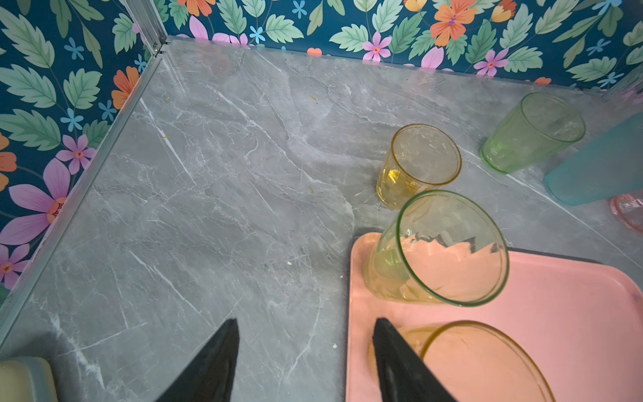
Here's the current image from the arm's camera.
left or right from the fingertips to the salmon-pink tray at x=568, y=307	right
the salmon-pink tray depth (mm)	290
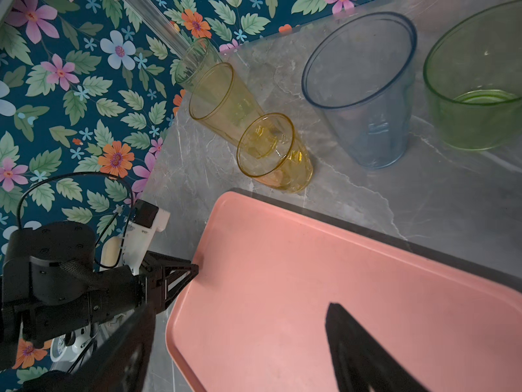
left or right from the fingertips to the salmon-pink tray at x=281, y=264	right
the salmon-pink tray depth (mm)	303
